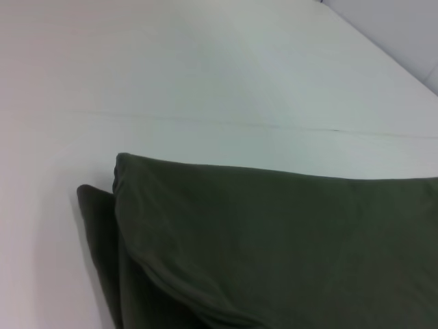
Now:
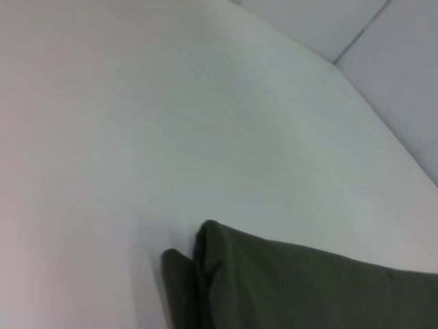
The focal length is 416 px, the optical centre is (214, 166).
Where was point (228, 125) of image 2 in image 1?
[215, 114]
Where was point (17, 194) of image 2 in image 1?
out of view
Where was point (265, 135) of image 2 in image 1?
[258, 112]
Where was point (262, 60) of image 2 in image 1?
[243, 25]
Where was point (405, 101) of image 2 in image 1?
[406, 27]
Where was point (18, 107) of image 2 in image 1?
out of view
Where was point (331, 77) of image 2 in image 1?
[323, 21]
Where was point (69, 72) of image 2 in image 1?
[29, 109]
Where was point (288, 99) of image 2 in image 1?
[278, 62]
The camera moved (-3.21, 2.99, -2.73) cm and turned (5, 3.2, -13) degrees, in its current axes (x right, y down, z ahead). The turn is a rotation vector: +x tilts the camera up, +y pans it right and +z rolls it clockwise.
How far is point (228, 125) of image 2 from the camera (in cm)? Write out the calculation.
In image 1: (215, 114)
Lens distortion: small
Corrected for the turn = (215, 114) rotated by (-5, -3.2, 13) degrees = (200, 149)
Shift in x = 200 - 228 = -28 px
Pixels from centre = 200 - 214 = -14 px
Depth = (focal length · move right - pixels from centre · move ahead) / shift = (416 · (-3.21) - (-14) · (-2.73)) / (-28) = (-1335.36 - 38.22) / (-28) = -1373.58 / (-28) = 49.1 cm
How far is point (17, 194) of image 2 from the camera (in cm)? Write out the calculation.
In image 1: out of view, so can't triangulate
Depth ≈ 24.6 cm
